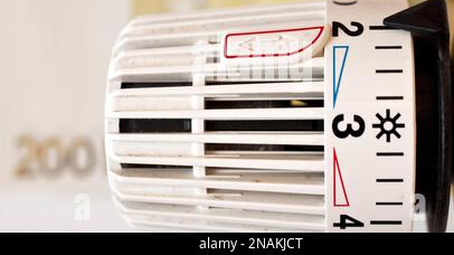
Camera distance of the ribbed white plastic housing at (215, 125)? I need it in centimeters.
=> 21.3 centimeters
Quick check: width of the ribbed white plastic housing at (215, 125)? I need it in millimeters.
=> 55 millimeters
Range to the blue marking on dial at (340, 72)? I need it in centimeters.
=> 20.3 centimeters
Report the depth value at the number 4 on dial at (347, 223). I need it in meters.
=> 0.208 meters
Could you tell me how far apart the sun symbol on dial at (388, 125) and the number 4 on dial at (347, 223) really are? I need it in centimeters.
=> 2.2 centimeters
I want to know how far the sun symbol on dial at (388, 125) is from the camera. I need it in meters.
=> 0.201 meters
